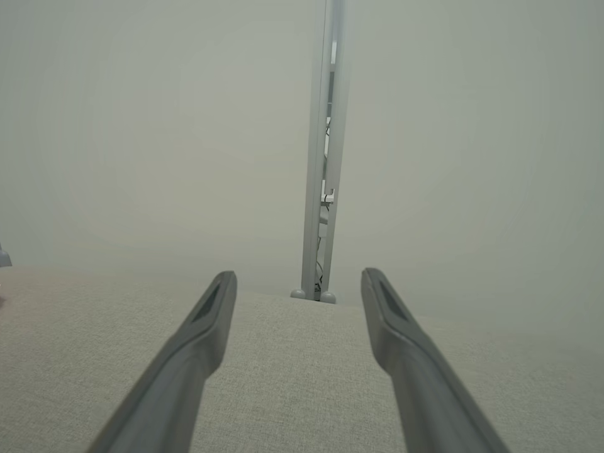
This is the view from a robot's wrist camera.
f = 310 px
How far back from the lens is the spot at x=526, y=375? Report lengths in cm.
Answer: 33.5 centimetres
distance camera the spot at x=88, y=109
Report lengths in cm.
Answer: 70.0 centimetres
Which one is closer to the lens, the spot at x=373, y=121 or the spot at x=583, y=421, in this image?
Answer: The spot at x=583, y=421
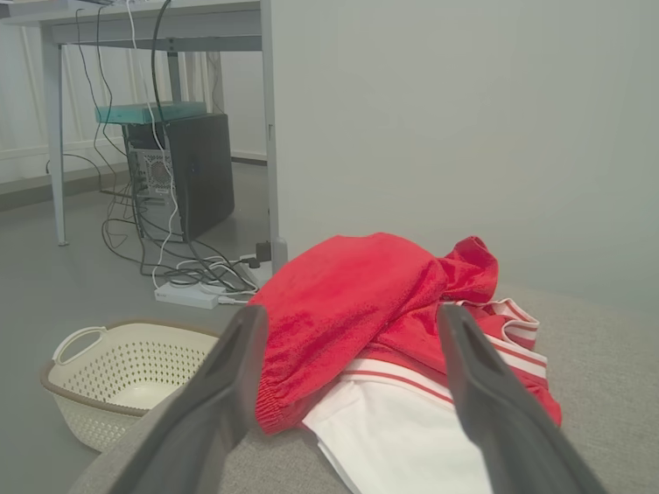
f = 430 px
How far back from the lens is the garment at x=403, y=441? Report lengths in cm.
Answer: 26.5 centimetres
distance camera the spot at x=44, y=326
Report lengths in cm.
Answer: 114.1 centimetres
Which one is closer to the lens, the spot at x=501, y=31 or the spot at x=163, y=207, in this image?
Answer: The spot at x=501, y=31
